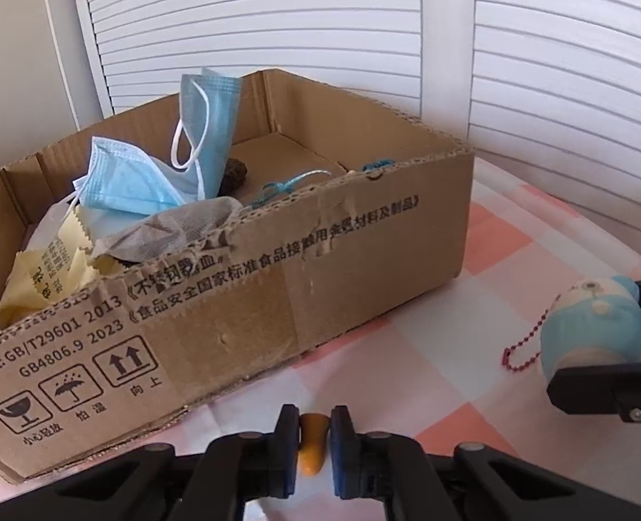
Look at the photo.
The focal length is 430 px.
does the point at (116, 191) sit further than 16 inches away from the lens Nope.
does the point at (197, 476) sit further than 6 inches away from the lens Nope.
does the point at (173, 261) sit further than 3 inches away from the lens Yep.
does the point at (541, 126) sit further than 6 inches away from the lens Yep.
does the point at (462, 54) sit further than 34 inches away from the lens Nope.
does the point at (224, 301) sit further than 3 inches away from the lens Yep.
